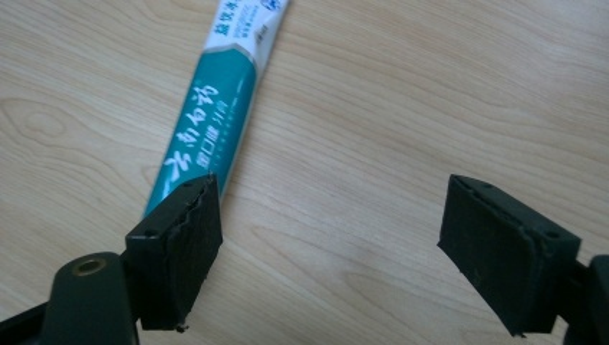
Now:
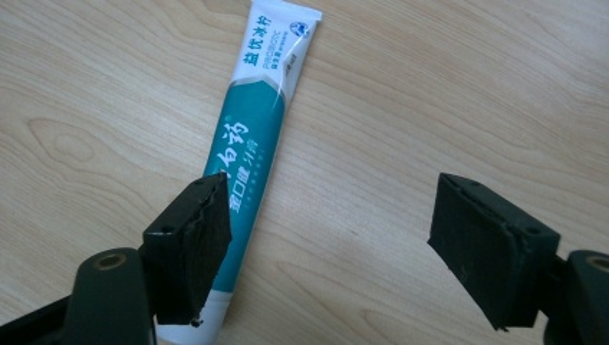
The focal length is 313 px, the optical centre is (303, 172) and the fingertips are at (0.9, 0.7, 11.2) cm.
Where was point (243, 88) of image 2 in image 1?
[214, 56]
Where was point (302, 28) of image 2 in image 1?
[273, 2]
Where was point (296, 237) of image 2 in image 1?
[271, 201]
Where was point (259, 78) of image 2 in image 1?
[230, 46]
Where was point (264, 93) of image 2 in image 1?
[235, 59]
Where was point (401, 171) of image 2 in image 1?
[378, 133]
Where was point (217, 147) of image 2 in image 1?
[186, 108]
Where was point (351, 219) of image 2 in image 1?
[328, 181]
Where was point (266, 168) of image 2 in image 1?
[237, 129]
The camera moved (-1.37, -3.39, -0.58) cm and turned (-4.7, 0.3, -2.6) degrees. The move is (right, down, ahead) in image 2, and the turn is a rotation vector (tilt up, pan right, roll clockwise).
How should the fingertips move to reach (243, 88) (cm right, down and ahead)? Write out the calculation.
In image 1: (214, 56)
Lens distortion: small
Without the rotation = (214, 56) rotated by (4.7, -0.3, 2.6) degrees = (215, 21)
Parallax in y = 21 - 88 = -67 px
Pixels from centre = 21 - 172 = -151 px
Depth = (focal length · move down - pixels from centre · move ahead) / parallax = (313 · (-3.39) - (-151) · (-0.58)) / (-67) = (-1061.07 - 87.58) / (-67) = -1148.65 / (-67) = 17.1 cm
Right of the camera = (x - centre x) · depth / focal length = (243 - 303) · 17.1 / 313 = -3.3 cm
Down from the camera = (y - centre y) · depth / focal length = (88 - 172) · 17.1 / 313 = -4.6 cm
Offset = (right, down, depth) - fingertips = (-3.3, -4.6, 17.1) - (0.9, 0.7, 11.2) = (-4.2, -5.3, 5.9) cm
Is that point where the fingertips would close? no
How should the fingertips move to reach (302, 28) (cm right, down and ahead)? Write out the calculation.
In image 1: (273, 2)
Lens distortion: small
Without the rotation = (273, 2) rotated by (4.7, -0.3, 2.6) degrees = (279, -34)
Parallax in y = -34 - 28 = -62 px
Pixels from centre = -34 - 172 = -206 px
Depth = (focal length · move down - pixels from centre · move ahead) / parallax = (313 · (-3.39) - (-206) · (-0.58)) / (-62) = (-1061.07 - 119.48) / (-62) = -1180.55 / (-62) = 19.0 cm
Right of the camera = (x - centre x) · depth / focal length = (302 - 303) · 19.0 / 313 = -0.1 cm
Down from the camera = (y - centre y) · depth / focal length = (28 - 172) · 19.0 / 313 = -8.7 cm
Offset = (right, down, depth) - fingertips = (-0.1, -8.7, 19.0) - (0.9, 0.7, 11.2) = (-1.0, -9.4, 7.8) cm
Is that point where the fingertips would close? no
